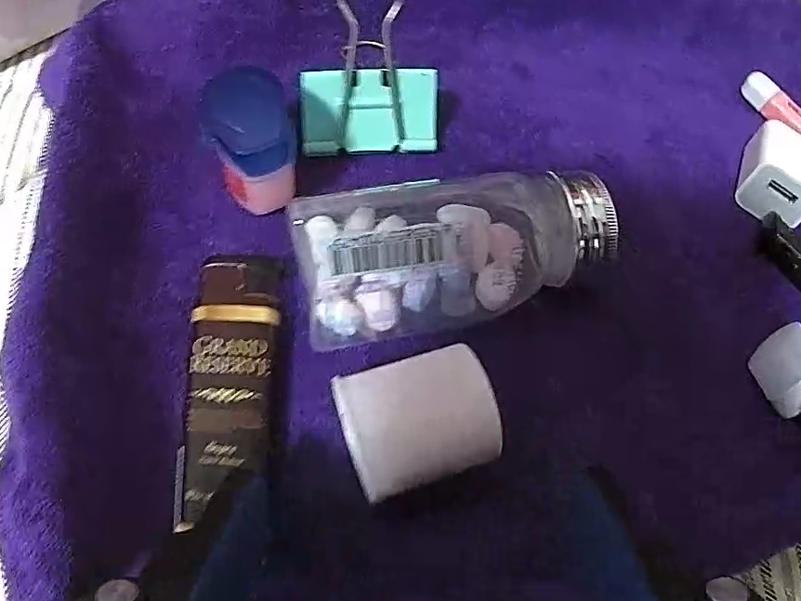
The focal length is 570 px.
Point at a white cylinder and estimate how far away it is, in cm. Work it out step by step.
Pixel: (422, 419)
Endpoints: (347, 442), (494, 399)
Size in the image = sqrt((494 - 347)**2 + (442 - 399)**2) = 153 px
Real size ~ 3.2 cm
Depth = focal length * real size / size in the image = 570 * 3.2 / 153 = 11.9 cm
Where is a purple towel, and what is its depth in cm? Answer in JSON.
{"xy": [613, 71], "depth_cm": 20.1}
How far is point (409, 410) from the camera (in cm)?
11.6
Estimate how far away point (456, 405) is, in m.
0.118
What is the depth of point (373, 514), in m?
0.133
